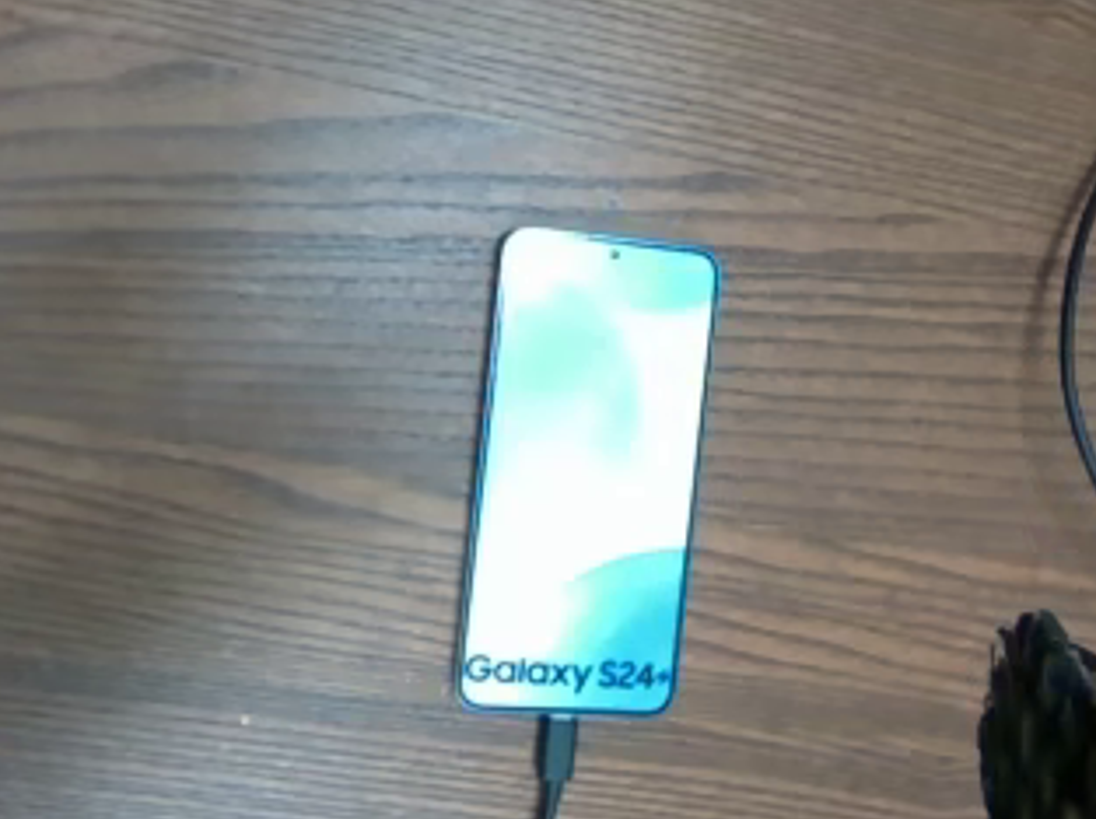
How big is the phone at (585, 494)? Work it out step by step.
Real size ≈ 15.6 cm
Edge pixels: (563, 707), (613, 237)
Size in the image = √((613 - 563)² + (707 - 237)²) = 473 px
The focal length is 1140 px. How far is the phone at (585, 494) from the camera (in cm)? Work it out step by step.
Depth = focal length · real size / size in the image = 1140 · 15.6 / 473 = 37.6 cm
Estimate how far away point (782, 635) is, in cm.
40.1
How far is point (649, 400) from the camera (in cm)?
38.0
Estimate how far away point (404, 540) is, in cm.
37.4
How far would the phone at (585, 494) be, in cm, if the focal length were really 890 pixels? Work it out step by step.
Depth = focal length · real size / size in the image = 890 · 15.6 / 473 = 29.4 cm
